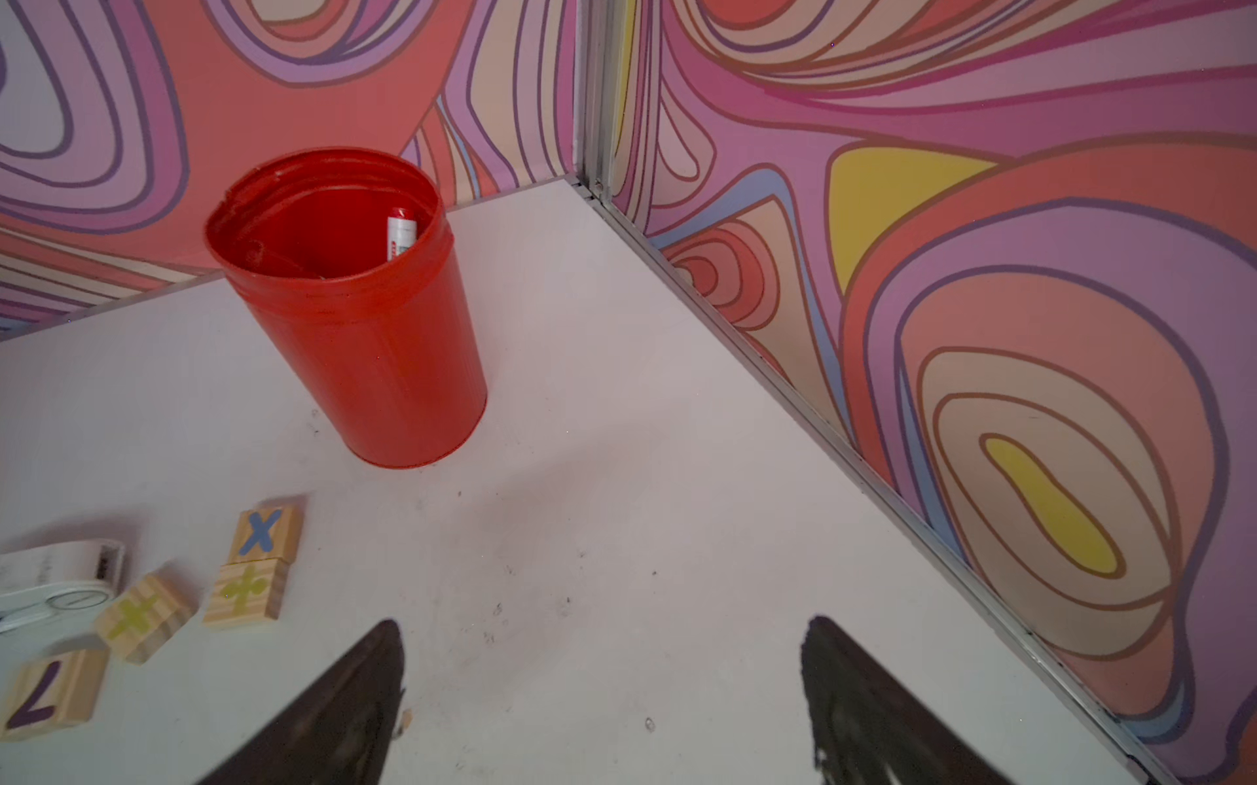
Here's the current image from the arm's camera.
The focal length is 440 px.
How wide do my fingers need to spread to hold the red cup?
A: 152 mm
B: 358 mm
C: 99 mm
D: 233 mm
Answer: C
Work out whether the red cup or the division-sign block near (246, 598) is the more distant one.
A: the division-sign block
B: the red cup
Answer: A
